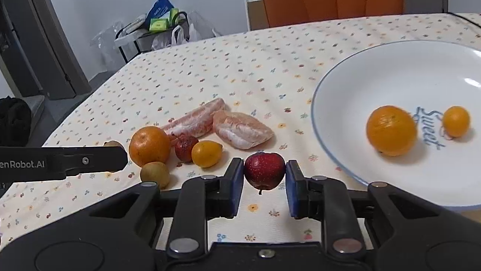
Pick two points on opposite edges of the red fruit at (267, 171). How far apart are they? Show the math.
True span ≈ 1.9 cm
Opposite edges: (251, 155), (278, 183)
Apparent span = √((278 − 251)² + (183 − 155)²) = 39 px
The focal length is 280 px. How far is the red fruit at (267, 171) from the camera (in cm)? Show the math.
Distance = focal length × true span / apparent span = 280 × 1.9 / 39 = 13.6 cm
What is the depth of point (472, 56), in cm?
22.5
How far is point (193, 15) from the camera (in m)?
1.808
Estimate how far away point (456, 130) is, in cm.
18.2
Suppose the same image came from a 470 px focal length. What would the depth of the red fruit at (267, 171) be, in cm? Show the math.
Distance = focal length × true span / apparent span = 470 × 1.9 / 39 = 22.9 cm
